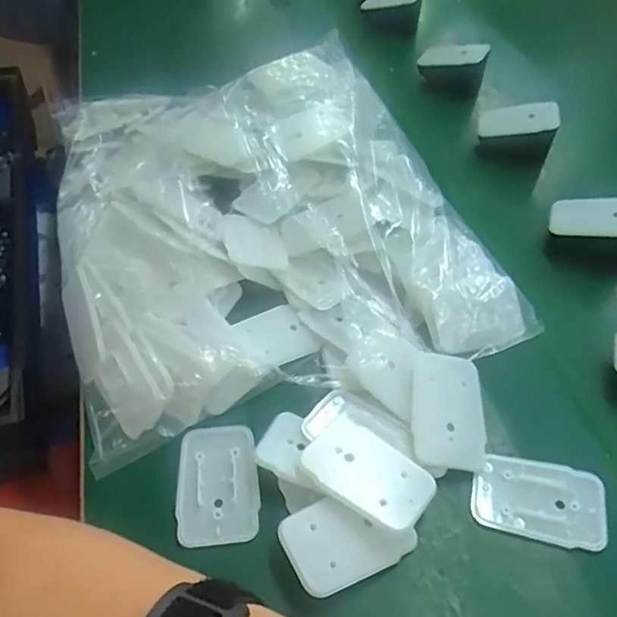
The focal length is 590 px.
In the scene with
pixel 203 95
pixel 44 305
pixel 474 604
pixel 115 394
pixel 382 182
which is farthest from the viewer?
pixel 44 305

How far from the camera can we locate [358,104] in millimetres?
481

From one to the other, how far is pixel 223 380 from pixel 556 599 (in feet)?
0.692

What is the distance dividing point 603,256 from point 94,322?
362 mm

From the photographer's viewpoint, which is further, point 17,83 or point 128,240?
point 17,83

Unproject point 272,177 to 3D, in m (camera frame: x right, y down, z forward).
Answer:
(-0.027, -0.098, 0.443)

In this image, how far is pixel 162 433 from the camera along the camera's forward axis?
0.349m

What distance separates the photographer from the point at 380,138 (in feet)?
1.517

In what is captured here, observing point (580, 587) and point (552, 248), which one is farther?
point (552, 248)

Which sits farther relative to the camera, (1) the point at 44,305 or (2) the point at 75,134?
(1) the point at 44,305

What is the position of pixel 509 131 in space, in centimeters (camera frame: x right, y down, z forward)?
(17.1, -15.1, 50.5)

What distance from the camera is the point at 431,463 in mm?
329

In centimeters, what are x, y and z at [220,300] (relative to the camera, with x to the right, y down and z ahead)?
(-6.0, -0.5, 40.0)

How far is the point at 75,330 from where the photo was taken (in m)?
0.380

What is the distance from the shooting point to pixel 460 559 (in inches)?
12.19

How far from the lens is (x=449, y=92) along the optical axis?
1.947 ft

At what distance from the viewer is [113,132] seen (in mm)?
479

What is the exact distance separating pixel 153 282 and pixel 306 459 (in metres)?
0.150

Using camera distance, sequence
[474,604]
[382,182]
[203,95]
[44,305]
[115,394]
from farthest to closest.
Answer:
[44,305]
[203,95]
[382,182]
[115,394]
[474,604]

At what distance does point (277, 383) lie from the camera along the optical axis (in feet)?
1.183

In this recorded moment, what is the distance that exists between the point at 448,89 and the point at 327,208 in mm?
254

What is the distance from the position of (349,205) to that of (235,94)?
14.3 cm

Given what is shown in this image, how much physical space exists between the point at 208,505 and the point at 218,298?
0.137 metres
